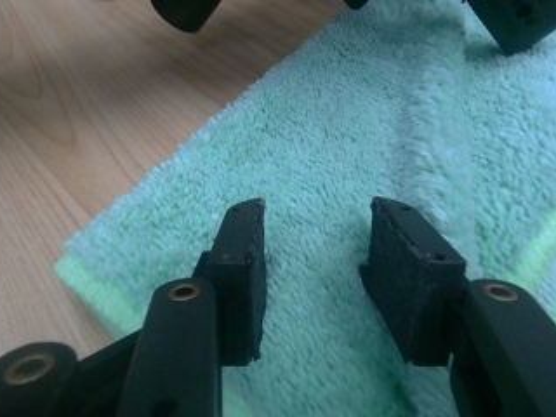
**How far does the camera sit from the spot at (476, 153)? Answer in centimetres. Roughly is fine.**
12 centimetres

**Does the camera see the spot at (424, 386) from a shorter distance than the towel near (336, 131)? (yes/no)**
yes

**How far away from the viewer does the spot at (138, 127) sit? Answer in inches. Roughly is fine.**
6 inches

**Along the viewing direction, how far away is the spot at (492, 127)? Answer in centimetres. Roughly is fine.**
13 centimetres

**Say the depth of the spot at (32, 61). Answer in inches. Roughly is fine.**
7 inches

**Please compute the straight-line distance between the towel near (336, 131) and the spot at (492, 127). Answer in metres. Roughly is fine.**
0.06 metres

